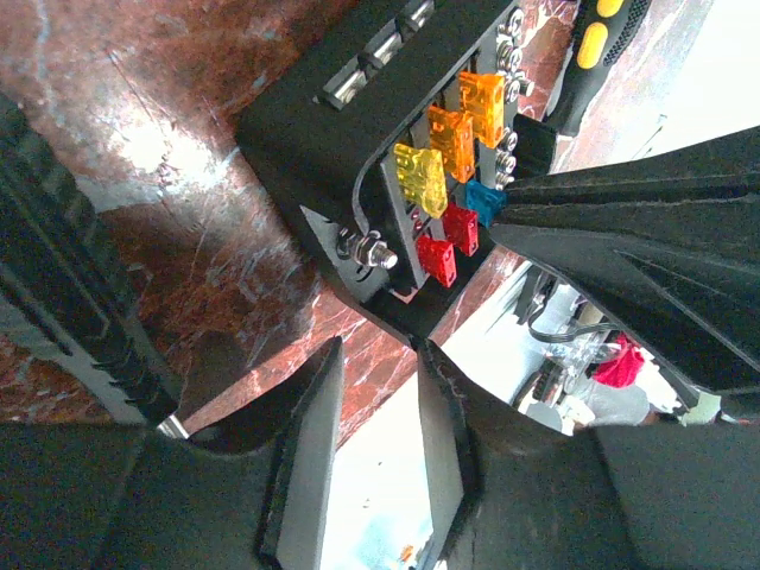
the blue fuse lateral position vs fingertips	right by 38 millimetres
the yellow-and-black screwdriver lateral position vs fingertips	right by 103 millimetres
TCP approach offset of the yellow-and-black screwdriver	130 millimetres
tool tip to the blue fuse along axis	26 millimetres
